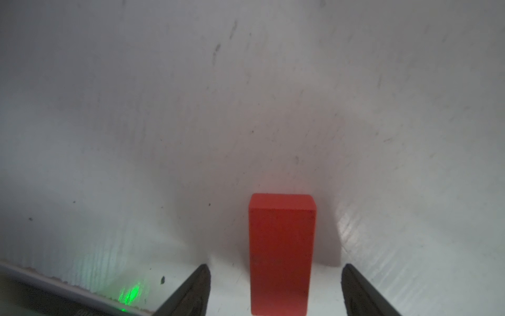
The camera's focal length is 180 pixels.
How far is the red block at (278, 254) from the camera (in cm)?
7.7
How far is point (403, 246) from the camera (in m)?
0.10
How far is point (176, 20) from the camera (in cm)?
6.8
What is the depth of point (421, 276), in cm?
10.1
